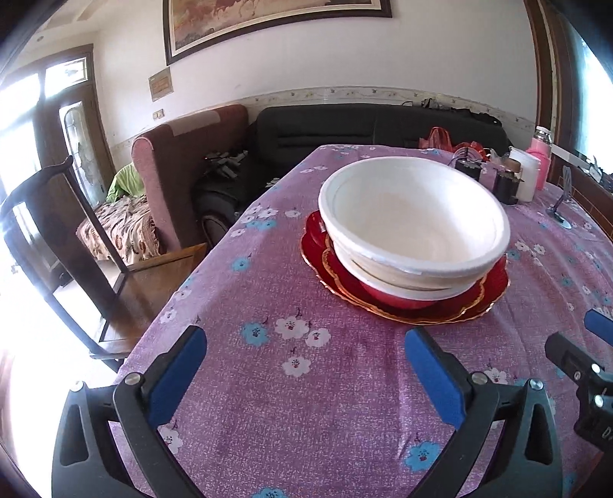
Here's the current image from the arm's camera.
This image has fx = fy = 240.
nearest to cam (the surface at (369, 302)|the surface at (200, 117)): surface at (369, 302)
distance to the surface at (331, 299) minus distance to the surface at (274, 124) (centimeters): -121.2
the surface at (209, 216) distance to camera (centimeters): 125.5
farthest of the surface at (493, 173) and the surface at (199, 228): surface at (199, 228)
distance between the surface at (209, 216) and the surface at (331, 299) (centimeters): 122.3
